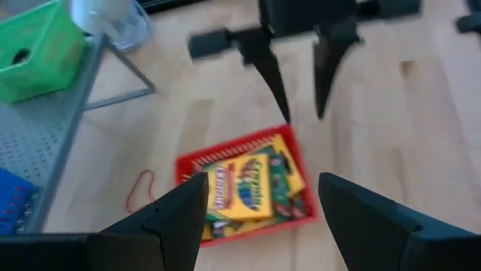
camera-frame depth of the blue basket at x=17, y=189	23.5 centimetres
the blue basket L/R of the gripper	Left
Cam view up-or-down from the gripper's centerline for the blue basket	Down
